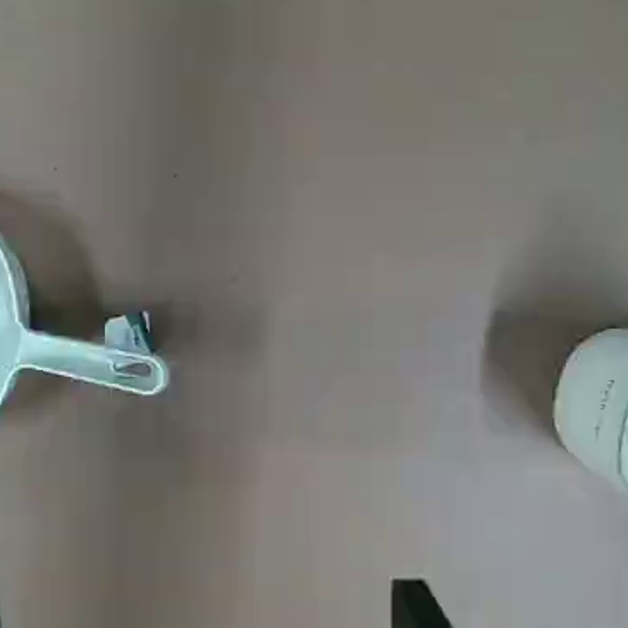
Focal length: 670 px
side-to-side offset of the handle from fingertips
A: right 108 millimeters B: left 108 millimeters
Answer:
B: left 108 millimeters
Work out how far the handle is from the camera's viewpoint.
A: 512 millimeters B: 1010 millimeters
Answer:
A: 512 millimeters
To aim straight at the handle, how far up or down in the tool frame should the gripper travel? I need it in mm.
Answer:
up 5 millimeters
